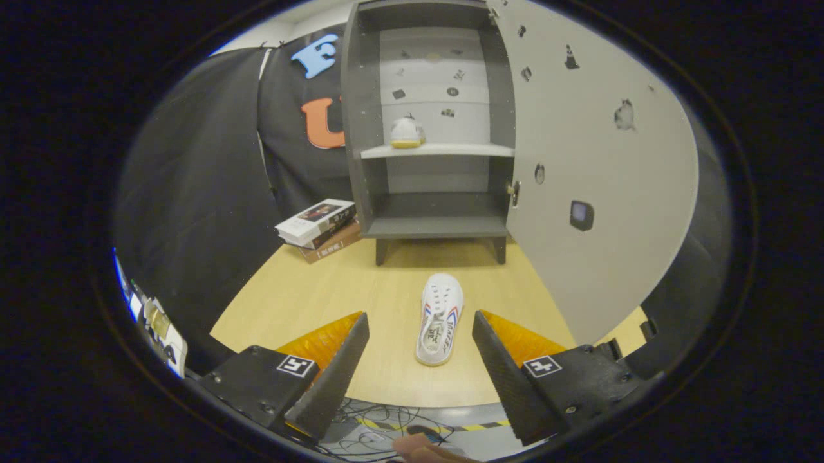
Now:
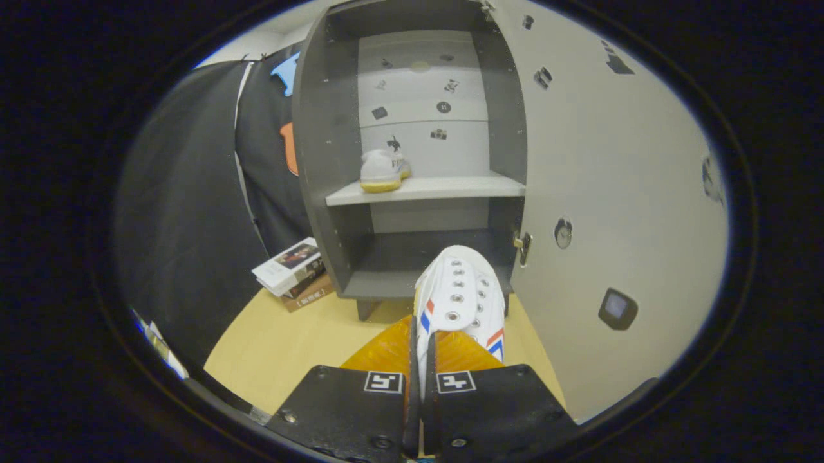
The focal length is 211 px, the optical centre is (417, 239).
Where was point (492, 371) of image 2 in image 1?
on the gripper
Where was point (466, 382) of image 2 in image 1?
on the gripper
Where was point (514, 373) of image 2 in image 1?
on the gripper
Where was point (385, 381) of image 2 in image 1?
on the gripper
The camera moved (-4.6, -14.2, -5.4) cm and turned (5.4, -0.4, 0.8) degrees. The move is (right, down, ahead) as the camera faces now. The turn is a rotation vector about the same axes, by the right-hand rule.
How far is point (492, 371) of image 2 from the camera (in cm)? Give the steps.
Same point in image 1: it moves with the camera, so can't triangulate
Estimated depth ≈ 6.9 cm
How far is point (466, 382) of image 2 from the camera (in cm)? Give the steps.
Same point in image 1: it moves with the camera, so can't triangulate
Estimated depth ≈ 6.4 cm
